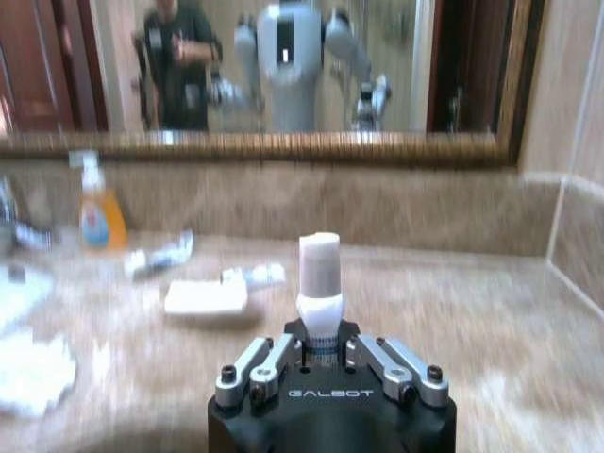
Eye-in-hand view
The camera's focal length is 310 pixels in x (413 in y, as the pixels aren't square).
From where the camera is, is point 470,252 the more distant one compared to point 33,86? no
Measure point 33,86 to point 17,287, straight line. about 224.1 centimetres
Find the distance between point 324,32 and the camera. about 131.8 centimetres
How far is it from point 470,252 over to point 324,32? about 101.3 centimetres
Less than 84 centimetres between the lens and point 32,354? yes
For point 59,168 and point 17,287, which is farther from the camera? point 59,168
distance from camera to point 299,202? about 64.1 centimetres
